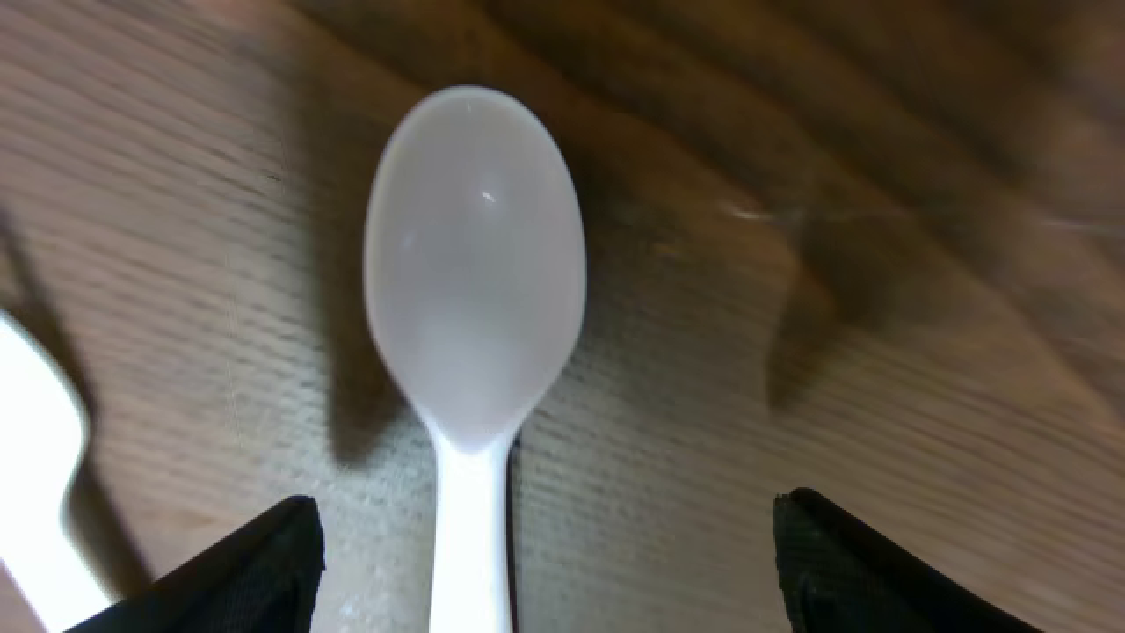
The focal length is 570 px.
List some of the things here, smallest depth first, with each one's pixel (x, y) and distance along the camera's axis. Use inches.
1. white plastic spoon: [475, 262]; 3.3 in
2. white plastic spoon: [43, 421]; 3.9 in

